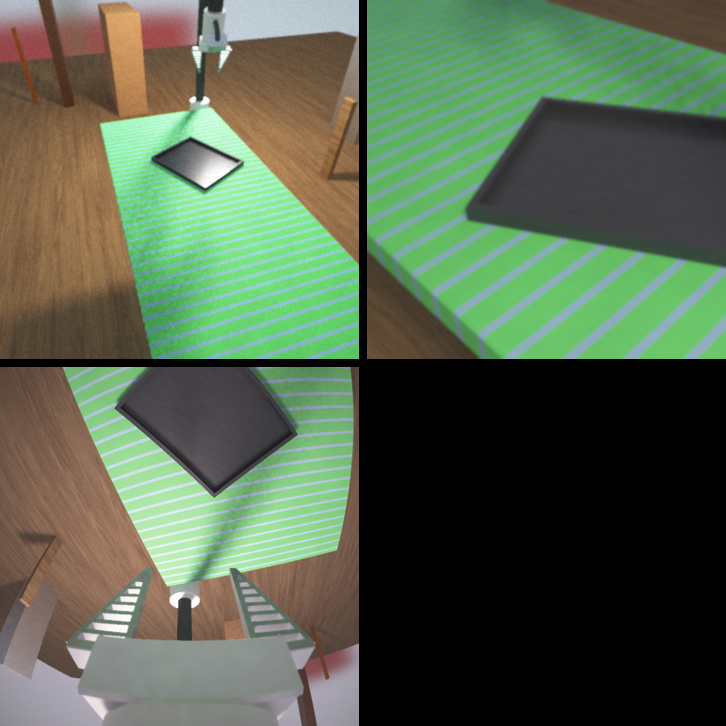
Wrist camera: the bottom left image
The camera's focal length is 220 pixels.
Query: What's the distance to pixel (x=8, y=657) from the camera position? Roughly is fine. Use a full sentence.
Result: The camera sees pixel (x=8, y=657) at a depth of 1193 mm.
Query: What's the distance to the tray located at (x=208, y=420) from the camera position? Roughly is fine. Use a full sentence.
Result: The camera sees the tray located at (x=208, y=420) at a depth of 332 mm.
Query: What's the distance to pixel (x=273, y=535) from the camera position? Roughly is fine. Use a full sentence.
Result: The camera sees pixel (x=273, y=535) at a depth of 497 mm.
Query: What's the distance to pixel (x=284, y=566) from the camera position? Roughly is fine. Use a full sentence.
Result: The camera sees pixel (x=284, y=566) at a depth of 1633 mm.
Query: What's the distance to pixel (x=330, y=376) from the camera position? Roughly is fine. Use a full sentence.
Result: The camera sees pixel (x=330, y=376) at a depth of 246 mm.
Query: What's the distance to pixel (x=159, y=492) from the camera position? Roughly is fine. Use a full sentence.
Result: The camera sees pixel (x=159, y=492) at a depth of 433 mm.
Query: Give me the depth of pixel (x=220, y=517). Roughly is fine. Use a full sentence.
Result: The distance from the camera to pixel (x=220, y=517) comes out to 470 mm.
